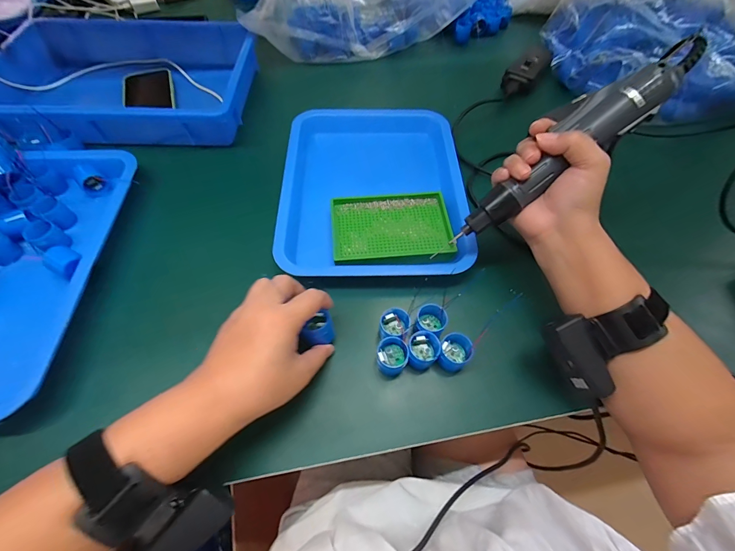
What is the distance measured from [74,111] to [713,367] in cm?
74.7

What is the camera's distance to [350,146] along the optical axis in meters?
0.511

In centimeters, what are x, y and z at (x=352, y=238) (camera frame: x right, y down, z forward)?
(-1.8, -4.3, 38.7)

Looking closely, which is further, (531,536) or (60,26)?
(60,26)

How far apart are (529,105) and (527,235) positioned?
1.410 feet

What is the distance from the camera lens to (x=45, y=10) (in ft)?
2.057

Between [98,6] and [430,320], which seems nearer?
[430,320]

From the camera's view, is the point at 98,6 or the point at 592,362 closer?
the point at 592,362

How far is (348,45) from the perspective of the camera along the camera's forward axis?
1.927 ft

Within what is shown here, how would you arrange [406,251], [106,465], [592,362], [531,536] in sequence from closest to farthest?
[106,465]
[531,536]
[592,362]
[406,251]

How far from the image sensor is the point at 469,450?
401 mm

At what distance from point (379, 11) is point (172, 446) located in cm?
83.4

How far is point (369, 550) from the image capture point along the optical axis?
301mm

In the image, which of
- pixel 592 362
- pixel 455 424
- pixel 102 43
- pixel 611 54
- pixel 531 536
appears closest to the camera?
pixel 531 536

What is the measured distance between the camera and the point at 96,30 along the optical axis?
563 mm

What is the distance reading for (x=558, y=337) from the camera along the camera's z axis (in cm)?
27.2

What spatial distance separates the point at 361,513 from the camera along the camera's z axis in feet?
1.169

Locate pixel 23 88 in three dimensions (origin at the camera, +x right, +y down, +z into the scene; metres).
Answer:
(-0.549, -0.298, 0.532)

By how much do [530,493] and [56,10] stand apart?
42.23 inches

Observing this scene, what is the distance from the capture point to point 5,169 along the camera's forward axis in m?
0.401

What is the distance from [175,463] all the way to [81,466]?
1.88 inches

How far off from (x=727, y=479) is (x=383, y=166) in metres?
0.489

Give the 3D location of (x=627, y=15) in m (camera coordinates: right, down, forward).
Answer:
(0.411, -0.412, 0.527)
